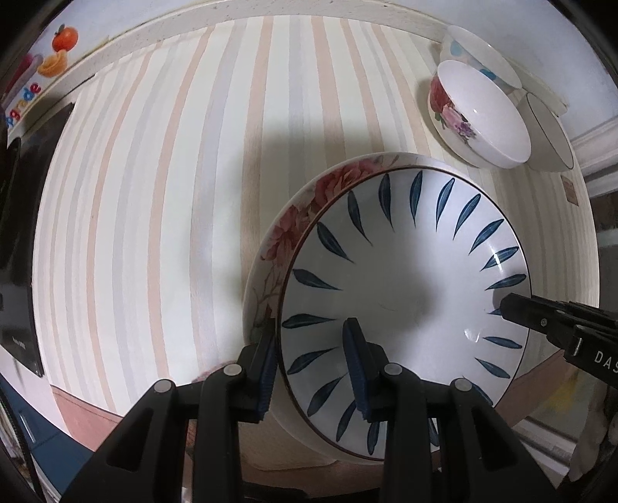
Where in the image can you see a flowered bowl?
(483, 112)

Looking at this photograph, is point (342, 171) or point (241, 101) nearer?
point (342, 171)

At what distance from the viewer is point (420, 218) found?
129mm

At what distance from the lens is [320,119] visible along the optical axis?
168 millimetres

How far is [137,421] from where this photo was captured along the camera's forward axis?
46 mm

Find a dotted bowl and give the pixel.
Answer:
[475, 54]

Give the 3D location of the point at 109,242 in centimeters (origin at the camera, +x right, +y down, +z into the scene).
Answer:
(-17.6, -1.9, 15.3)

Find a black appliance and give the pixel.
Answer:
[16,232]

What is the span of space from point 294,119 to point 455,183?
130 mm

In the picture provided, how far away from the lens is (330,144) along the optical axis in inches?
6.52

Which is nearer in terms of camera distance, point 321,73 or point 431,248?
point 431,248

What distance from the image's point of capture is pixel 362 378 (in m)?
0.073

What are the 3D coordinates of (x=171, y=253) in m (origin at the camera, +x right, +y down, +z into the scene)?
(-0.101, -0.007, 0.153)

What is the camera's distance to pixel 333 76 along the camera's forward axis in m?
0.172

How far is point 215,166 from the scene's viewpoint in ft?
0.522

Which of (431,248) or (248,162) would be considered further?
(248,162)

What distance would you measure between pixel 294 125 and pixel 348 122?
4.4 cm

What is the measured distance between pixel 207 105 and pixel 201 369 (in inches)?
8.64

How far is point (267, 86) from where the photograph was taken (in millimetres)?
168

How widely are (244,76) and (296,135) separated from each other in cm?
9.4

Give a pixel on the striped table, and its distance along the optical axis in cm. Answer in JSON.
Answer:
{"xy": [155, 194], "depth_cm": 15.6}
